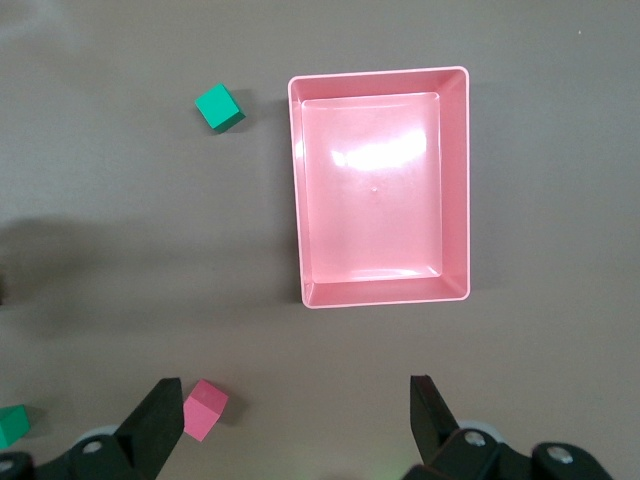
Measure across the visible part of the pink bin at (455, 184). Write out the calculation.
Real size ≈ 32.7 cm
Opposite edges: (377, 73), (391, 303)
Size in pixels = √((391 − 377)² + (303 − 73)²) = 230 px
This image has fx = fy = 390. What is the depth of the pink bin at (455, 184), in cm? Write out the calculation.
Depth = focal length × real size ÷ size in pixels = 390 × 32.7 ÷ 230 = 55.4 cm
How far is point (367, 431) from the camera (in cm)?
69.5
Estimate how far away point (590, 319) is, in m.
0.655
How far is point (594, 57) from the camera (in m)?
0.590
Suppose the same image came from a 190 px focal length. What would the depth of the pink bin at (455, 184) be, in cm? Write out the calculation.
Depth = focal length × real size ÷ size in pixels = 190 × 32.7 ÷ 230 = 27.0 cm
